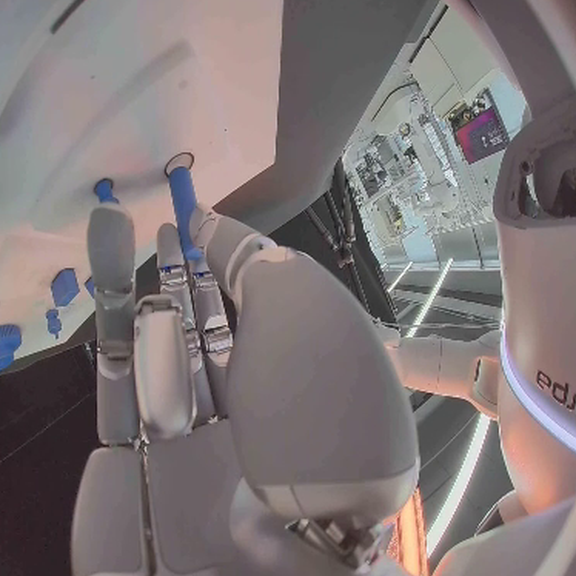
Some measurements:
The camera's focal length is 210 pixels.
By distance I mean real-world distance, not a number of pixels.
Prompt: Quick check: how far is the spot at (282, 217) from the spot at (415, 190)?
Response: 329.3 centimeters.

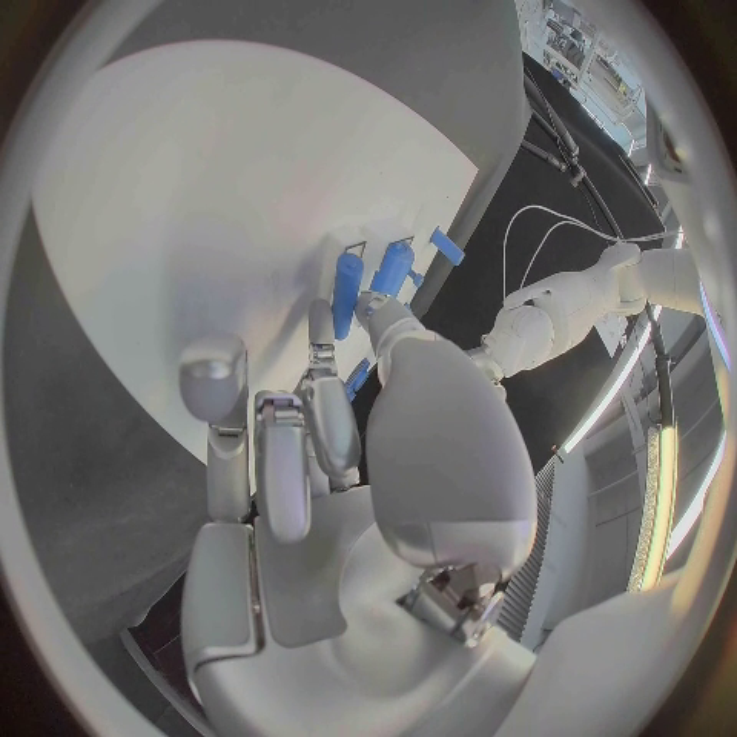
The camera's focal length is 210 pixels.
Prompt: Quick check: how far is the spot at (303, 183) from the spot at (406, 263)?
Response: 8.3 centimeters.

